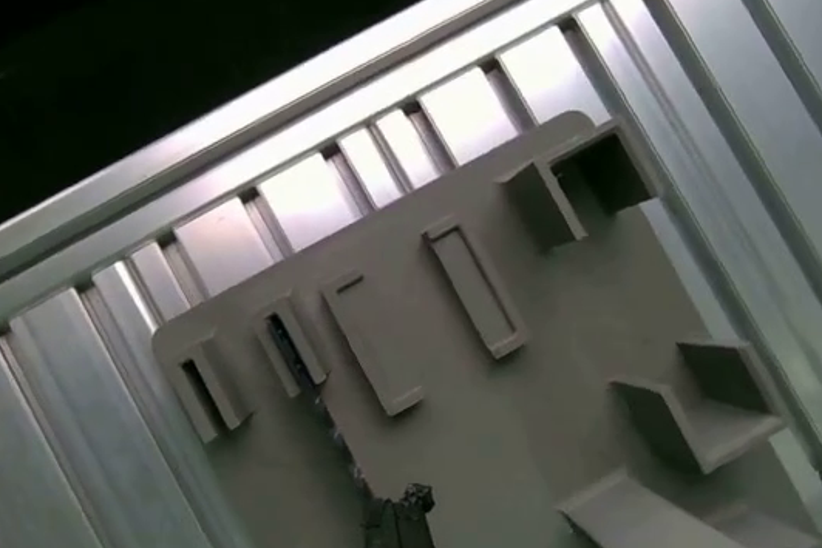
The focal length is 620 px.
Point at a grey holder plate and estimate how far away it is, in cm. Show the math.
Position in the image: (465, 326)
Opposite edges: (262, 547), (699, 318)
Size in the image = sqrt((699 - 262)^2 + (547 - 318)^2) = 493 px
Actual size: about 20.4 cm
Depth = focal length * actual size / size in the image = 620 * 20.4 / 493 = 25.7 cm
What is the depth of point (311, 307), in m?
0.251
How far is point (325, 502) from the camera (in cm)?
24.8
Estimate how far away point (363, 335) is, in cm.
24.1
